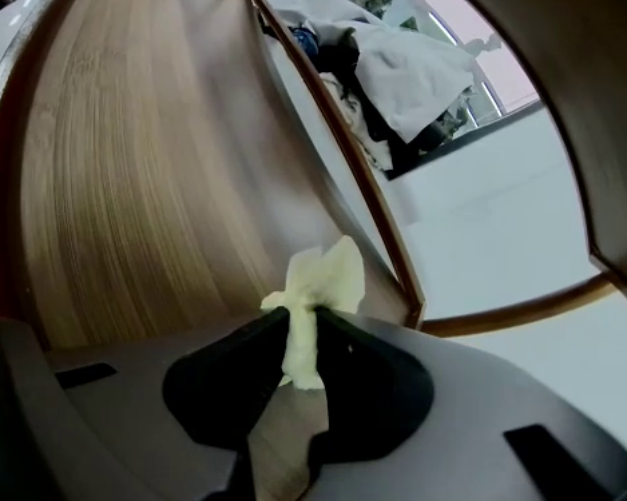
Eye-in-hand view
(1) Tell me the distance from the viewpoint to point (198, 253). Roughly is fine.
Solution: 9 centimeters
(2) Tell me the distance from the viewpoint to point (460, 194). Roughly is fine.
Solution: 30 centimeters
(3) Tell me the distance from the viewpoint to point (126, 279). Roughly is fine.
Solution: 7 centimeters
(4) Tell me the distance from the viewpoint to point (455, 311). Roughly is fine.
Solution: 38 centimeters
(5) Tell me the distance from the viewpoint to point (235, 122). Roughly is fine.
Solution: 14 centimeters
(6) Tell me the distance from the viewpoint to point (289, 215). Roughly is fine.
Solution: 16 centimeters
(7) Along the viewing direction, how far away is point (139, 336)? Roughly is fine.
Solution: 7 centimeters
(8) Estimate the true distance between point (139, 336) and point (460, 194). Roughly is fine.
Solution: 42 centimeters
